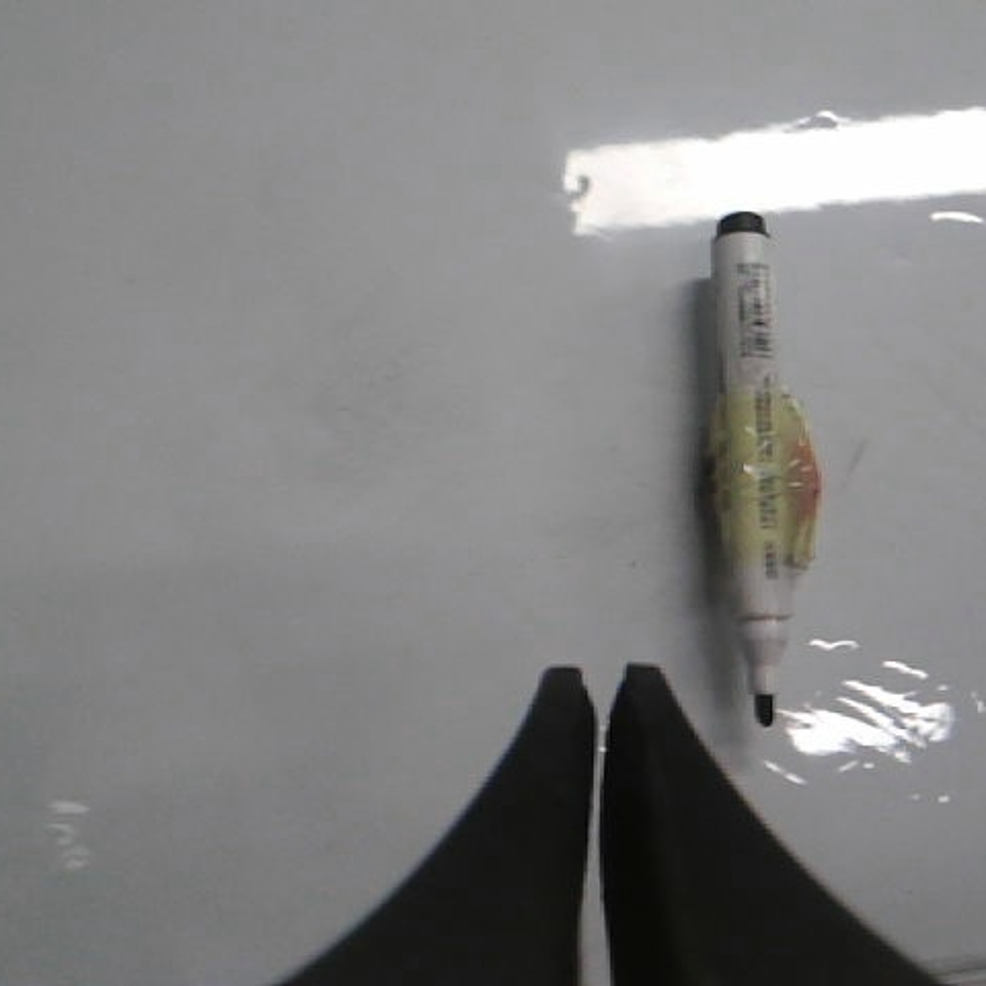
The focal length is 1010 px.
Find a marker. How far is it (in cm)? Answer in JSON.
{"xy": [767, 471], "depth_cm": 24.6}
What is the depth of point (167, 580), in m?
0.258
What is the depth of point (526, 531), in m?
0.266
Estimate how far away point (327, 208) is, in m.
0.276
